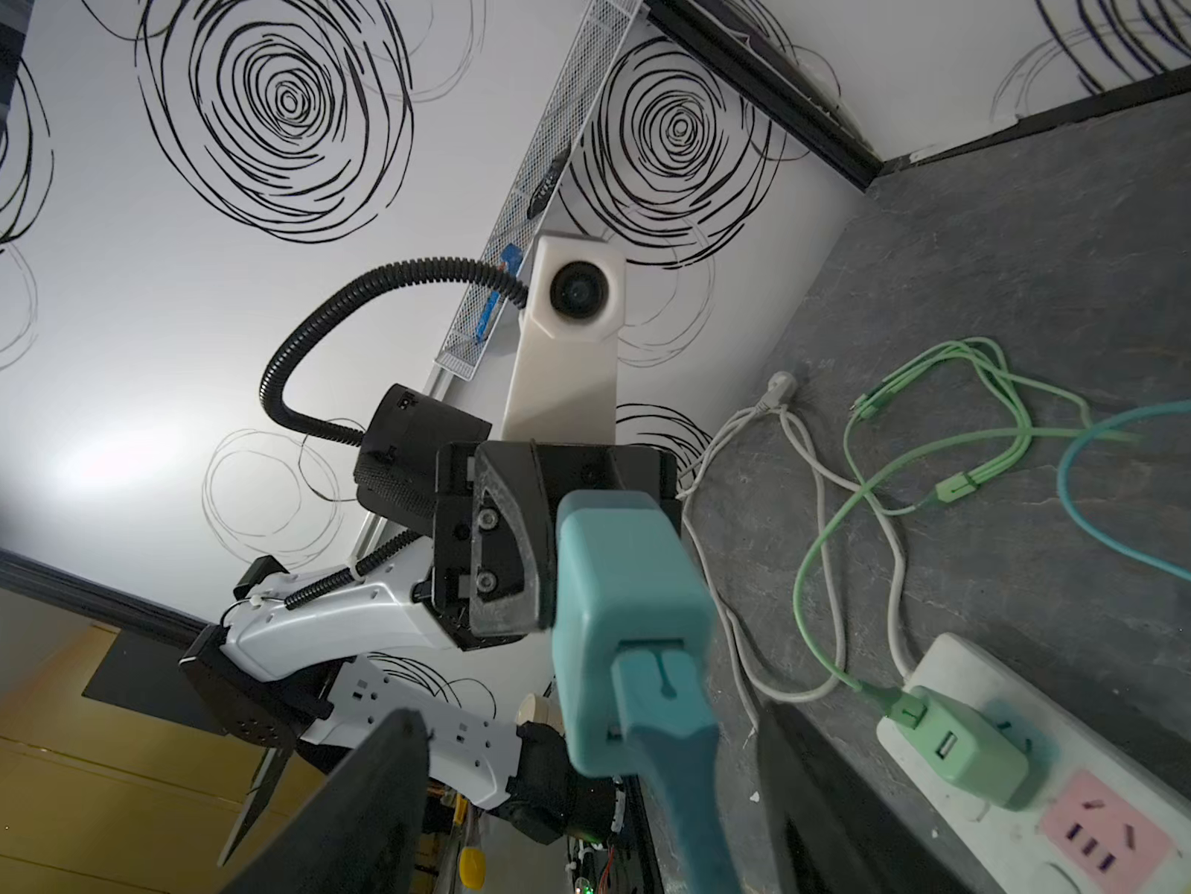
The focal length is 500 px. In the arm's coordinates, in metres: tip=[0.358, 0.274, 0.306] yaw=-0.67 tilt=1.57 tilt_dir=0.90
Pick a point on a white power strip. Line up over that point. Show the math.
White power strip: at (1089, 839)
Where the gripper would land: (584, 729)
Offset right in the picture ≈ -0.013 m (as if seen from straight overhead; perspective puts the point's pixel right of the landing spot)
Offset up in the picture ≈ 0.056 m (as if seen from straight overhead; perspective puts the point's pixel below the landing spot)
Picture right, in the arm's axes = (cos(yaw), sin(yaw)) = (cos(-0.67), sin(-0.67)) = (0.784, -0.621)
Picture up, in the arm's axes = (-sin(yaw), cos(yaw)) = (0.621, 0.784)
Move = offset right × picture right + offset up × picture up = -0.013 × (0.784, -0.621) + 0.056 × (0.621, 0.784) = (0.025, 0.052) m
Goal = tip + move = (0.358, 0.274) + (0.025, 0.052) = (0.383, 0.326) m
Distance to move = √(0.025² + 0.052²) = 0.058 m
Lined up before moving (within 0.02 m)? 0.058 ≥ 0.02, so no
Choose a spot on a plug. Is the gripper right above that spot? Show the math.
Plug: at (955, 737)
Where the gripper would land: (584, 729)
Offset right in the picture ≈ -0.020 m (as if seen from straight overhead; perspective puts the point's pixel right of the landing spot)
Offset up in the picture ≈ 0.088 m
Picture right, in the arm's axes = (cos(yaw), sin(yaw)) = (cos(-0.67), sin(-0.67)) = (0.784, -0.621)
Picture up, in the arm's axes = (-sin(yaw), cos(yaw)) = (0.621, 0.784)
Move = offset right × picture right + offset up × picture up = -0.020 × (0.784, -0.621) + 0.088 × (0.621, 0.784) = (0.039, 0.081) m
Goal = tip + move = (0.358, 0.274) + (0.039, 0.081) = (0.397, 0.355) m
Distance to move = √(0.039² + 0.081²) = 0.090 m
Lined up (within 0.02 m)? 0.090 ≥ 0.02, so no
